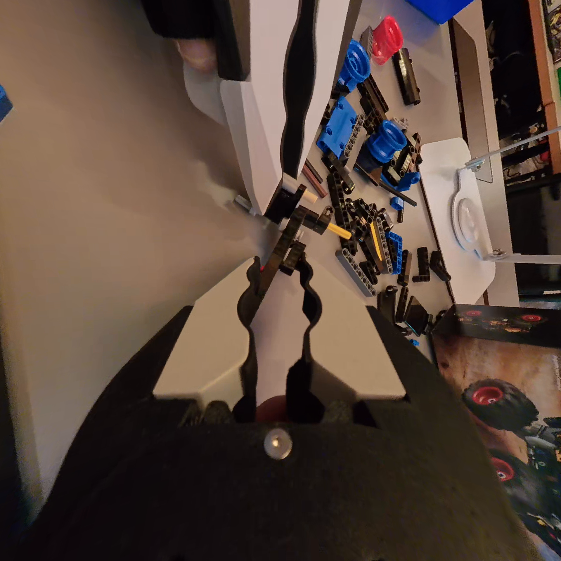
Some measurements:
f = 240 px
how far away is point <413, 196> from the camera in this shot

274 millimeters

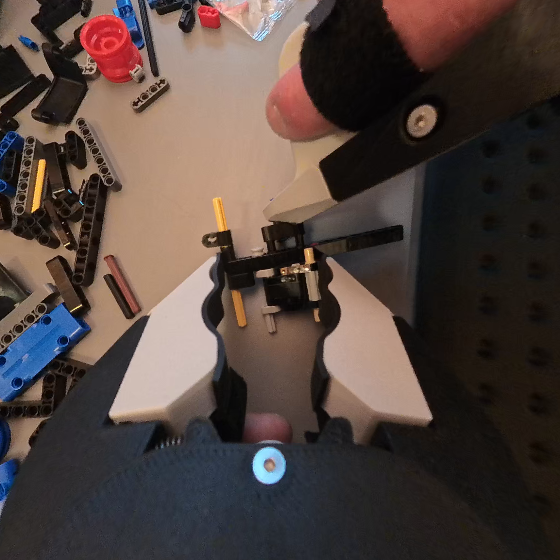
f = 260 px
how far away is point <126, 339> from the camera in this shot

79 millimeters

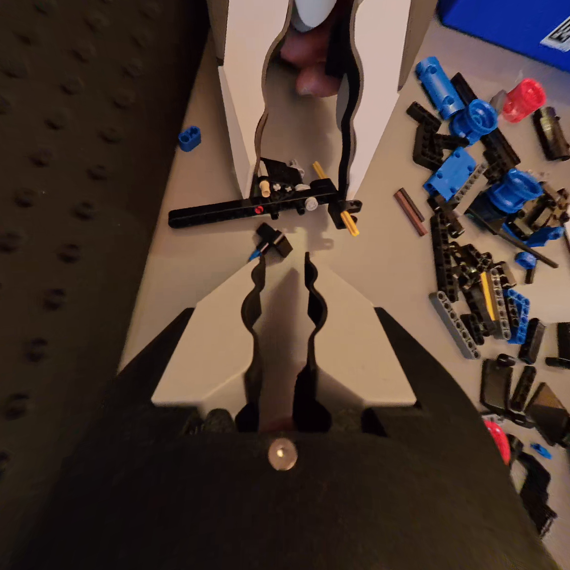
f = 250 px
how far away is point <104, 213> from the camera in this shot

121 millimeters

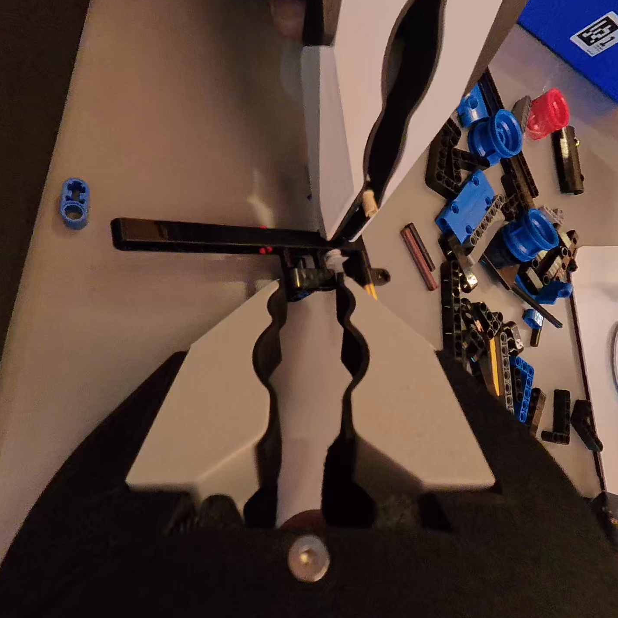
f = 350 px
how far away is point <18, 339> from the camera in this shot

112 millimeters

